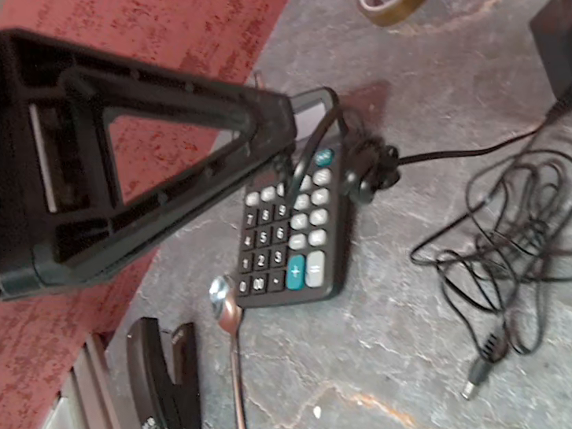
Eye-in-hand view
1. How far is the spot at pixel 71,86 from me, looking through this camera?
16.9 centimetres
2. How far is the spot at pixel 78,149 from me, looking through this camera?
17.0 centimetres
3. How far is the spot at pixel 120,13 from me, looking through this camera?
61.2 centimetres
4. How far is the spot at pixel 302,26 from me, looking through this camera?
55.5 centimetres
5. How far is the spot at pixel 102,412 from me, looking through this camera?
60.6 centimetres
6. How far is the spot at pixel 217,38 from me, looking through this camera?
65.8 centimetres
